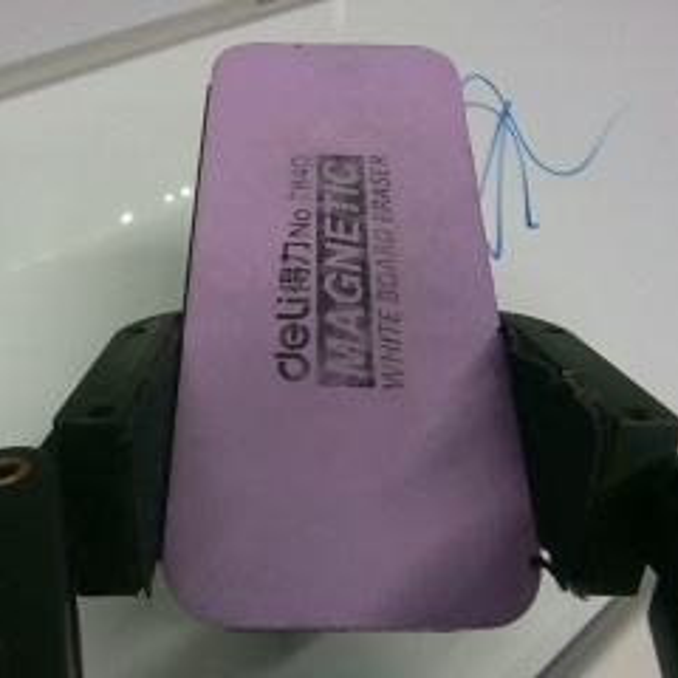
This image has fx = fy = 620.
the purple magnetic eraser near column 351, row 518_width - 4.6 cm
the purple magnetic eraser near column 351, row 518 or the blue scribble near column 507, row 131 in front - the purple magnetic eraser
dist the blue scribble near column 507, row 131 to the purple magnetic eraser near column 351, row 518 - 19.9 cm
